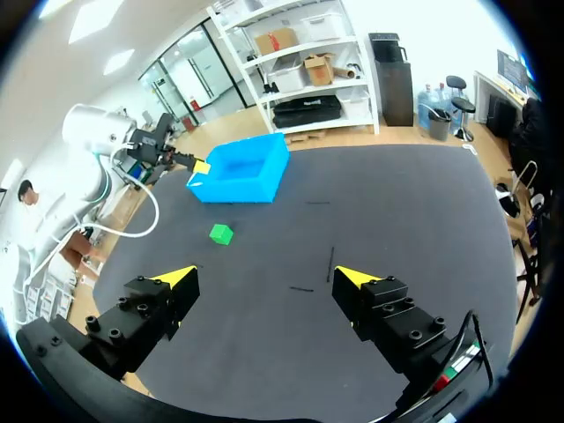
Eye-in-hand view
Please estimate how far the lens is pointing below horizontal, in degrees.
47

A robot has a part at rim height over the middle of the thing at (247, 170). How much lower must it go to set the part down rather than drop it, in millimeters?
70

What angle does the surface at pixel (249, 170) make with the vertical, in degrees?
88

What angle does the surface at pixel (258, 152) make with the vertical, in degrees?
5

